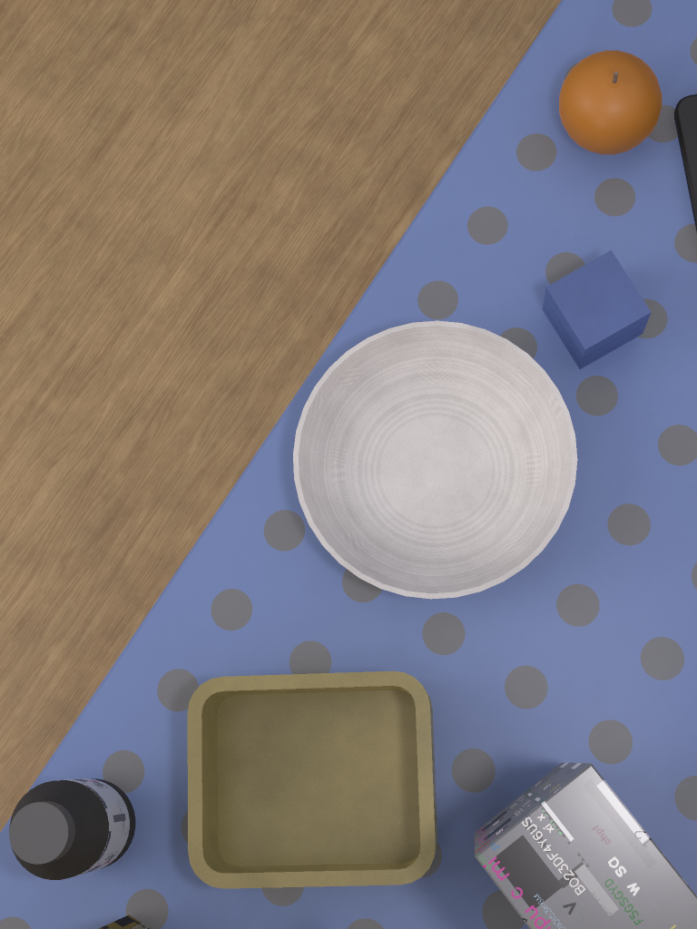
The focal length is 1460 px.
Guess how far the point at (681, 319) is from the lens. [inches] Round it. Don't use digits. thirty-four inches
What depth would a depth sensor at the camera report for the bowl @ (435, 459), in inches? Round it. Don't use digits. thirty-three inches
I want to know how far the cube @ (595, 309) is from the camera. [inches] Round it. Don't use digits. thirty-two inches
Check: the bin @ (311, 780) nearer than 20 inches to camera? no
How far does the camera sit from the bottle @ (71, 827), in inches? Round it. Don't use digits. twenty-nine inches
